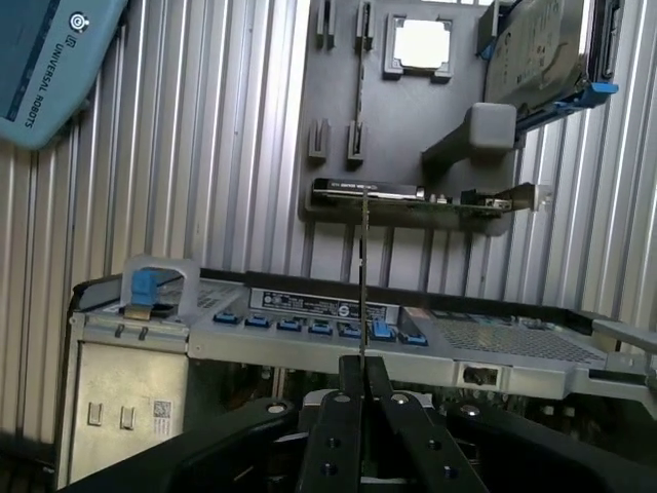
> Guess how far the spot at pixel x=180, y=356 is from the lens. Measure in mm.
240 mm.
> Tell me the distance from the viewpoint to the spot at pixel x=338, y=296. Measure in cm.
38.9 cm or so.
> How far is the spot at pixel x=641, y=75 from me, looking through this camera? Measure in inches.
The spot at pixel x=641, y=75 sits about 15.6 in away.
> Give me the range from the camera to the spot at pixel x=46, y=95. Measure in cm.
That's 35.5 cm.
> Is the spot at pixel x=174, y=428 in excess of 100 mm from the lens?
Yes.
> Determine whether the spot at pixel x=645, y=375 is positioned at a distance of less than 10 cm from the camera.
No.
